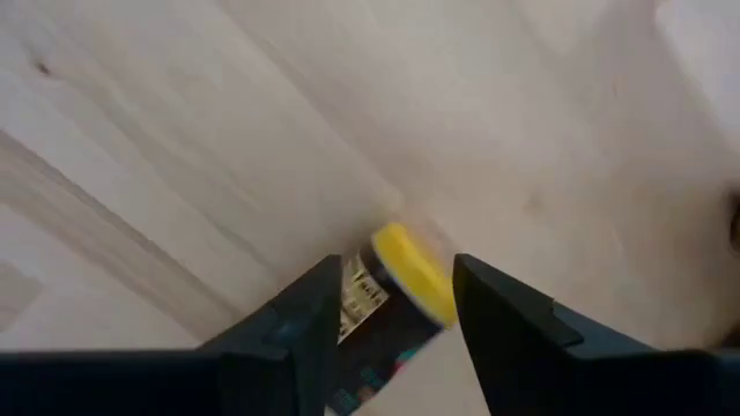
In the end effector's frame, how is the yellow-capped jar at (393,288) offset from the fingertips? Left by 0.002 m / down by 0.021 m / forward by 0.024 m
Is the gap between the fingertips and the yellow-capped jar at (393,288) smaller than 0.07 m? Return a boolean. True
